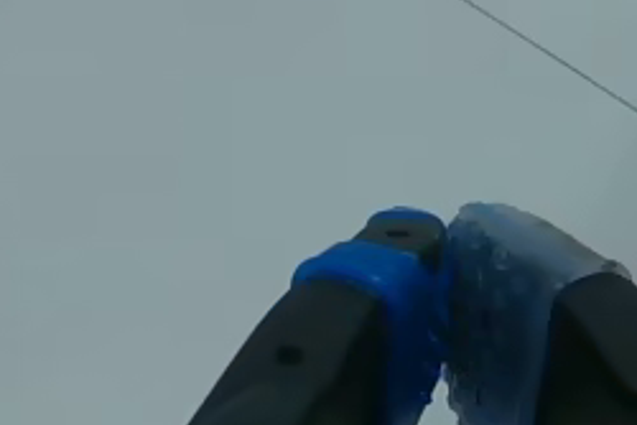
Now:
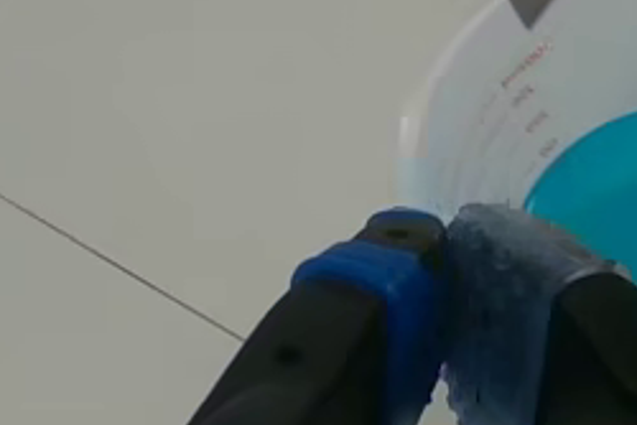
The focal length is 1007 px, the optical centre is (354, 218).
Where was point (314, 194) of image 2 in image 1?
out of view
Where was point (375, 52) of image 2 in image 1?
out of view
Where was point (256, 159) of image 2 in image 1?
out of view
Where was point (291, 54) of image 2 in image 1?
out of view
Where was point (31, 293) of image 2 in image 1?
out of view
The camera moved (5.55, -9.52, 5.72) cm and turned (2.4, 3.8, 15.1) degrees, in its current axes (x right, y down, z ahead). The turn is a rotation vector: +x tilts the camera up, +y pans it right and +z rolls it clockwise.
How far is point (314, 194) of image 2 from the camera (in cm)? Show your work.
In image 1: out of view, so can't triangulate
Estimated depth: about 31.7 cm
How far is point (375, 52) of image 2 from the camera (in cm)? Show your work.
In image 1: out of view, so can't triangulate
Estimated depth: about 33.1 cm
